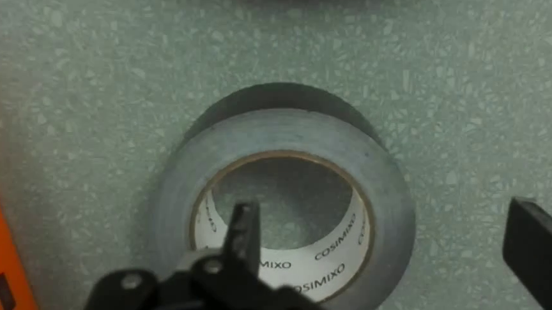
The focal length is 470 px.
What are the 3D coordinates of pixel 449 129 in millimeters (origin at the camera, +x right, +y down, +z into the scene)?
(89, -13, 237)

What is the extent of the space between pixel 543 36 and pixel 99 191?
23.7 centimetres

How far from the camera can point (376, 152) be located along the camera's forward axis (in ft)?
0.609

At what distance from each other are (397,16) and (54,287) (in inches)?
9.41

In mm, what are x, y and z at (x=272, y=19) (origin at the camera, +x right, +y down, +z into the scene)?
(-2, -64, 222)

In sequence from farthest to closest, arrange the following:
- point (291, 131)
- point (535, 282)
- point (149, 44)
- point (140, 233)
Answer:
point (140, 233), point (149, 44), point (291, 131), point (535, 282)

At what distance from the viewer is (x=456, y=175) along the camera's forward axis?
246 mm

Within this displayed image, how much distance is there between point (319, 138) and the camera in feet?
0.599

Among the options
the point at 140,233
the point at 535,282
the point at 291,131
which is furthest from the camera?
the point at 140,233

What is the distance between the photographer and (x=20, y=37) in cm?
22.8

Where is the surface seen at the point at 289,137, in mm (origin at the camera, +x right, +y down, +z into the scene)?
(5, -7, 183)

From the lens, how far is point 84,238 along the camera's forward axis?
263 millimetres

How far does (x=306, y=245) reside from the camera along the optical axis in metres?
0.266

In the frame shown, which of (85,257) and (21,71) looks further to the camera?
(85,257)

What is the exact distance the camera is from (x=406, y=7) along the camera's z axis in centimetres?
21.8

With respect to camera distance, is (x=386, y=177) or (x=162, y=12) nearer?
(x=386, y=177)

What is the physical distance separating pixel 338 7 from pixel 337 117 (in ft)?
0.215

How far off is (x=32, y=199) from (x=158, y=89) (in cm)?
9.4

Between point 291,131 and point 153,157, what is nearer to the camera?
point 291,131

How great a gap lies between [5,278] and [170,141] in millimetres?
115

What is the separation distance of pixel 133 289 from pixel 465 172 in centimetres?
19.3

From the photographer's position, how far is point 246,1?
220 millimetres

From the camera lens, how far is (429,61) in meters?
0.226
